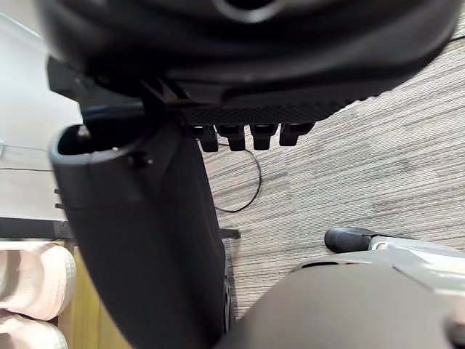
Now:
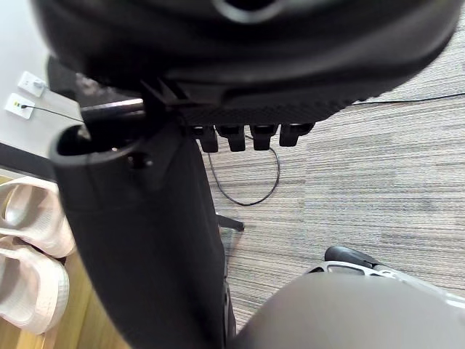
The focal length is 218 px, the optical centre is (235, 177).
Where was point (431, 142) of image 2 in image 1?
[393, 105]
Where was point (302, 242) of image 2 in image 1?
[300, 233]
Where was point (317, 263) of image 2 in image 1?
[319, 250]
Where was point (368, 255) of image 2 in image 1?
[364, 228]
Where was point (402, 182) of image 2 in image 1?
[377, 150]
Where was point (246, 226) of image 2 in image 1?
[242, 232]
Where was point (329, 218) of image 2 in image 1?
[319, 202]
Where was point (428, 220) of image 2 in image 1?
[411, 180]
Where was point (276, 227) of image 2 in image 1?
[271, 225]
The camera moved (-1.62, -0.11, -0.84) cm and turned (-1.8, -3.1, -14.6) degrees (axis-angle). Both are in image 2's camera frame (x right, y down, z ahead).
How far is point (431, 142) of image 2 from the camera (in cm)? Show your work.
Match in image 1: (393, 105)
Lens distortion: small
Without the rotation = (393, 105) rotated by (1.8, 3.1, 14.6) degrees = (428, 140)
Parallax in x = 428 − 431 = -3 px, too small to triangulate
Depth by eye ≈ 51.5 cm
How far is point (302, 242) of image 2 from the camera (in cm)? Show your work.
Match in image 1: (300, 233)
Lens distortion: small
Without the rotation = (300, 233) rotated by (1.8, 3.1, 14.6) degrees = (297, 243)
Parallax in x = 297 − 302 = -5 px, too small to triangulate
Depth by eye ≈ 58.6 cm
